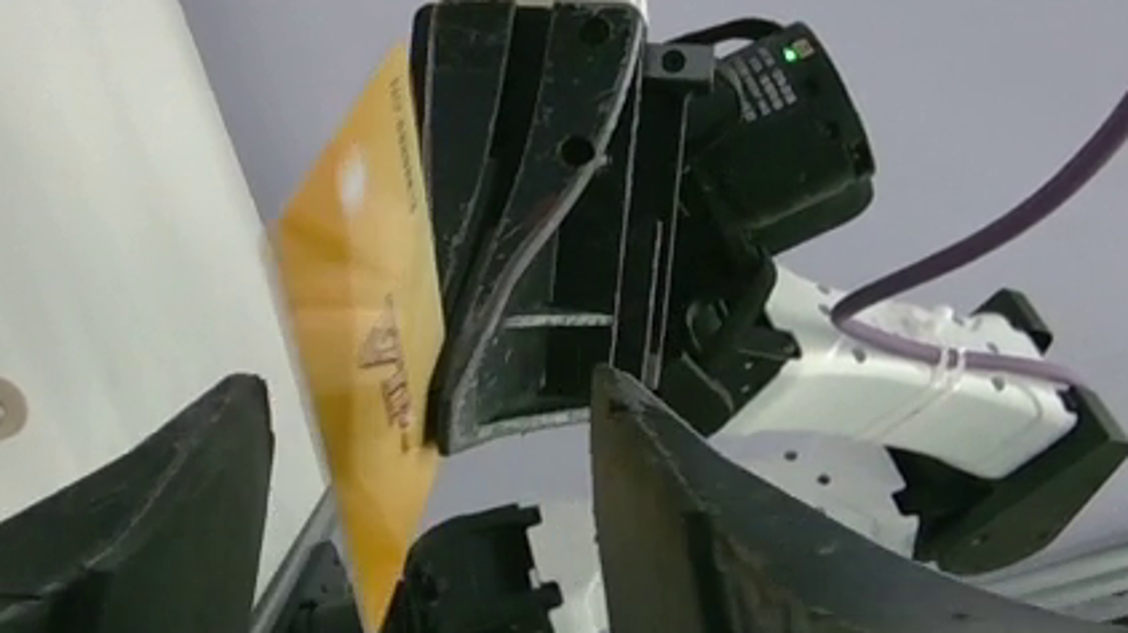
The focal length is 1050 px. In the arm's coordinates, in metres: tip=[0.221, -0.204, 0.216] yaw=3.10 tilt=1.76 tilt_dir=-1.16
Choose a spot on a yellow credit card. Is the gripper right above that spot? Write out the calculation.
Yellow credit card: pixel (356, 247)
Going straight down, the gripper lands at: (365, 421)
Offset right in the image ≈ -0.024 m
Offset up in the image ≈ 0.002 m
Image right, in the arm's axes = (cos(yaw), sin(yaw)) = (cos(3.10), sin(3.10)) = (-0.999, 0.042)
Image up, in the arm's axes = (-sin(yaw), cos(yaw)) = (-0.042, -0.999)
Move = offset right × image right + offset up × image up = -0.024 × (-0.999, 0.042) + 0.002 × (-0.042, -0.999) = (0.024, -0.003) m
New position = tip + move = (0.221, -0.204) + (0.024, -0.003) = (0.245, -0.207) m
Distance to move = √(0.024² + (-0.003)²) = 0.024 m
Lined up (within 0.02 m)? 0.024 ≥ 0.02, so no
